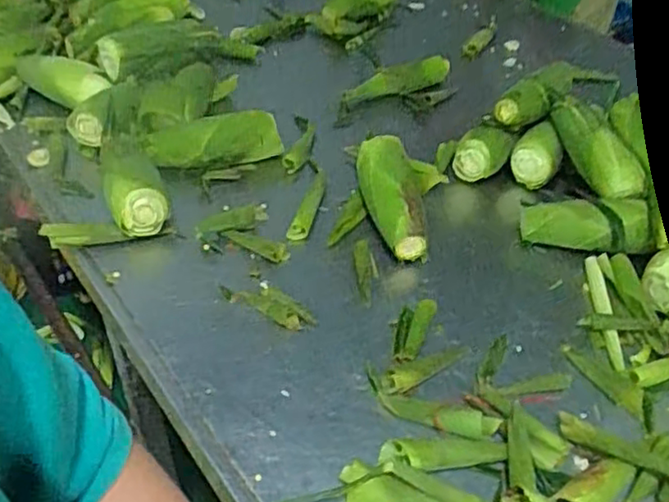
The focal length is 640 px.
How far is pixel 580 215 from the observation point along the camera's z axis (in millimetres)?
872

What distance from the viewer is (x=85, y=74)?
3.554 feet

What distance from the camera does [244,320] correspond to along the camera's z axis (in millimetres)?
772

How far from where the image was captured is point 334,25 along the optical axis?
1242mm

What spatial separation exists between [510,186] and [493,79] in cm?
36.2

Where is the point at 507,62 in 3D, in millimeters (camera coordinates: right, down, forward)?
(338, -367, 1257)

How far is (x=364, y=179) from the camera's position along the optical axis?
0.87 meters

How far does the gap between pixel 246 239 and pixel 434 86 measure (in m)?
0.50

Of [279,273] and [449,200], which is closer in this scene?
[279,273]

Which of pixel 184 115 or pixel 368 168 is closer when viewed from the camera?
pixel 368 168

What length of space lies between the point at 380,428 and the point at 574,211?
0.40 m

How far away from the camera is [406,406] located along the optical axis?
28.29 inches

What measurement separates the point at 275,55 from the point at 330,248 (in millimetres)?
529

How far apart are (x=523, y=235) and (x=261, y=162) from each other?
390 mm

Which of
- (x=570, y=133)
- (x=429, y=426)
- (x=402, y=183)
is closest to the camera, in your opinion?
(x=429, y=426)

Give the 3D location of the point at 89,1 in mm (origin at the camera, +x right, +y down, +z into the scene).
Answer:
(-465, -474, 1225)

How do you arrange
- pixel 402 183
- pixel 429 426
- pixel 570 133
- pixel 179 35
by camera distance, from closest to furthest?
1. pixel 429 426
2. pixel 402 183
3. pixel 570 133
4. pixel 179 35

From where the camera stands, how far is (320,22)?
4.059ft

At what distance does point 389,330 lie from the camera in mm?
746

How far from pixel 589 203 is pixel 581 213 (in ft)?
0.06

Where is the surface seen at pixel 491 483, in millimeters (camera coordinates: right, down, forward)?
(172, 255, 706)

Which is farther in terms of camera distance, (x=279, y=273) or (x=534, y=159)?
(x=534, y=159)

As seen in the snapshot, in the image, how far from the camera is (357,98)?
111.0cm
